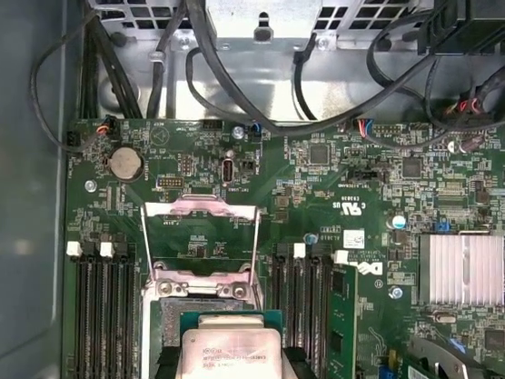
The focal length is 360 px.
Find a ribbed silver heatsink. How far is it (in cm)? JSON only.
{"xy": [460, 267], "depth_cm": 21.1}
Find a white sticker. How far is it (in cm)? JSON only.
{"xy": [352, 238], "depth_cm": 22.5}
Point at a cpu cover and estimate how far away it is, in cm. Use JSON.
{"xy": [201, 209], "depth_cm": 22.7}
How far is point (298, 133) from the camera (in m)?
0.22
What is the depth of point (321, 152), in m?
0.23
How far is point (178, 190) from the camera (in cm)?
23.1
